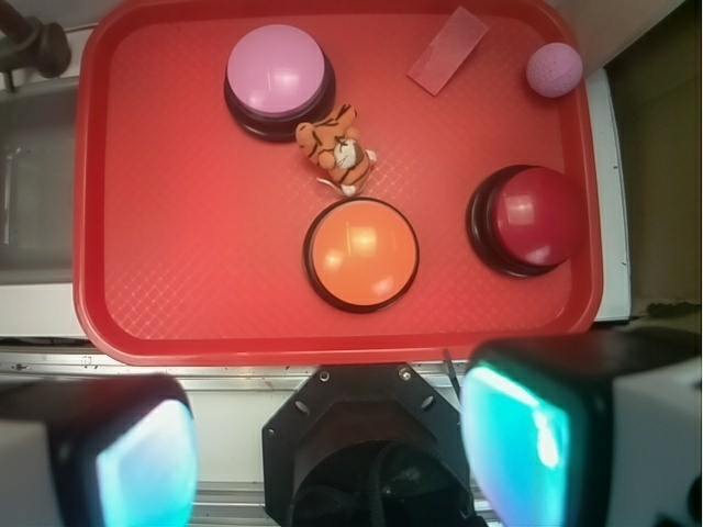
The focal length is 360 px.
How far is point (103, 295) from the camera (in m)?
0.270
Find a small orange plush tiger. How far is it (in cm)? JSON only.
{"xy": [327, 142], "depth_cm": 25.4}
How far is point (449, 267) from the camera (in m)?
0.282
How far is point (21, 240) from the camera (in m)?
0.273
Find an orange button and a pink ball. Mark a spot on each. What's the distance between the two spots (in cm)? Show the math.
Orange button: pixel (363, 255), depth ~ 24.3 cm
Pink ball: pixel (555, 66), depth ~ 25.9 cm
Gap across the image ~ 20.7 cm
Depth gap = 25.9 - 24.3 = 1.6 cm
Straight-line distance = sqrt(gap across the image**2 + depth gap**2) = sqrt(20.7**2 + 1.6**2) = 20.8 cm
